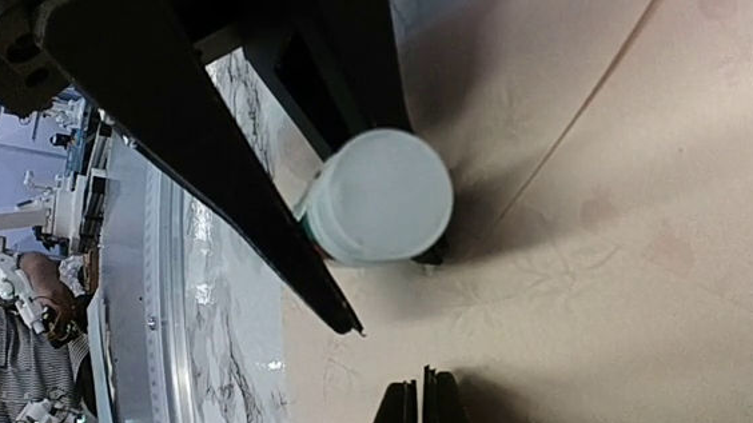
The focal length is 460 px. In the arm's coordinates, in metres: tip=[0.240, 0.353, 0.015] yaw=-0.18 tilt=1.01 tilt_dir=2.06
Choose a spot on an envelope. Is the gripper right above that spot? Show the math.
Envelope: at (630, 311)
Where the gripper would land: (435, 395)
Gap right in the picture ≈ 0.047 m
Gap up in the picture ≈ 0.019 m
Picture right, in the arm's axes = (cos(yaw), sin(yaw)) = (cos(-0.18), sin(-0.18)) = (0.984, -0.179)
Picture up, in the arm's axes = (-sin(yaw), cos(yaw)) = (0.179, 0.984)
Move = gap right × picture right + gap up × picture up = 0.047 × (0.984, -0.179) + 0.019 × (0.179, 0.984) = (0.050, 0.010) m
Goal = tip + move = (0.240, 0.353) + (0.050, 0.010) = (0.290, 0.363) m
Length of the move = √(0.050² + 0.010²) = 0.051 m
Lined up (within 0.02 m)? 0.051 ≥ 0.02, so no
